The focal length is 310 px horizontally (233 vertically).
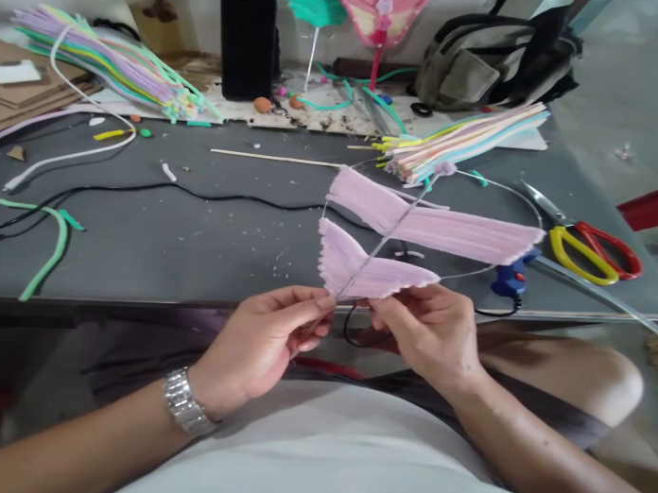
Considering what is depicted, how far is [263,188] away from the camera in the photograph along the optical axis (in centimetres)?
39.7

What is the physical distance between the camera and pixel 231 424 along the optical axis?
9.16 inches

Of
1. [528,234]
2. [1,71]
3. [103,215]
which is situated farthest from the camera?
[1,71]

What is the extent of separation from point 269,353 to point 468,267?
0.266 meters

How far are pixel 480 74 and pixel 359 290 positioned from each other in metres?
0.470

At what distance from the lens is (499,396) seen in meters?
0.240

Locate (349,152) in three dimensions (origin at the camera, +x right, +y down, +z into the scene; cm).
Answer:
(2.8, -18.3, 46.0)

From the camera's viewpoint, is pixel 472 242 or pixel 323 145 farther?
pixel 323 145

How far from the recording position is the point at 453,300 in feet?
0.785

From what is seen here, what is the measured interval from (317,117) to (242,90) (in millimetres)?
129

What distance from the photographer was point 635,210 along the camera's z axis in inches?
60.33

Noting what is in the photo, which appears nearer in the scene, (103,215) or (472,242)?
(472,242)

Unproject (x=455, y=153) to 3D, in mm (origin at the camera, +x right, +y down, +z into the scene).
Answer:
(175, -172, 448)

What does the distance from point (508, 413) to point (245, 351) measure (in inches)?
7.82

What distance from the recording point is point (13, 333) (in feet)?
2.310

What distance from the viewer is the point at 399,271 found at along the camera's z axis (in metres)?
0.237

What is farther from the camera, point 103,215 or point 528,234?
point 103,215

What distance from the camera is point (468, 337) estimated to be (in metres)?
0.233

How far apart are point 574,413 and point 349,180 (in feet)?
1.371

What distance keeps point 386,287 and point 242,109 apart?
17.45 inches

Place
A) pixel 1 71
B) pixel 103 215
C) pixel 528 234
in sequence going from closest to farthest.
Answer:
pixel 528 234 → pixel 103 215 → pixel 1 71

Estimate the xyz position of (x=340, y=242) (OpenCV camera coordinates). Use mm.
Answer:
(9, -5, 262)

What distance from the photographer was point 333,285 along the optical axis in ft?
0.852
